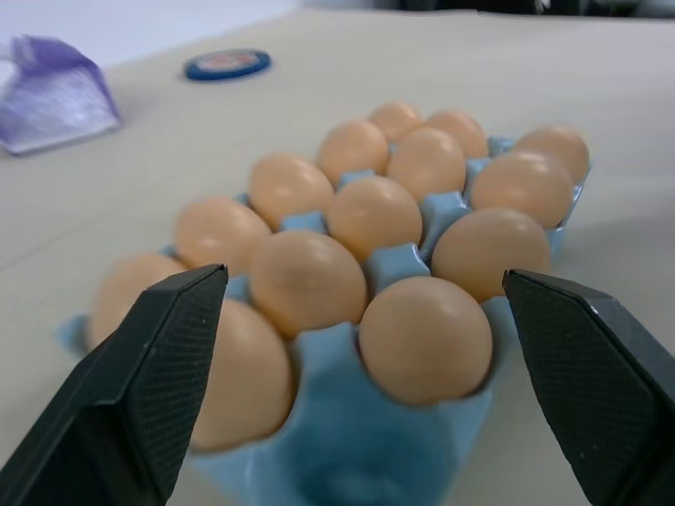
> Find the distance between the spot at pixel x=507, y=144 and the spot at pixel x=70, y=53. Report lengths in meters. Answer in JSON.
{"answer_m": 0.410}
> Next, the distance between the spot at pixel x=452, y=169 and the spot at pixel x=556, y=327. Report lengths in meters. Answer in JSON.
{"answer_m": 0.126}
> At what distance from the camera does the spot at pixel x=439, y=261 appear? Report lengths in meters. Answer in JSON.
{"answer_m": 0.157}
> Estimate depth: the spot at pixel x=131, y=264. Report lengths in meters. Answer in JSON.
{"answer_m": 0.158}
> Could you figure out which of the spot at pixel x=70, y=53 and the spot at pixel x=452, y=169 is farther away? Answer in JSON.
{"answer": "spot at pixel x=70, y=53"}
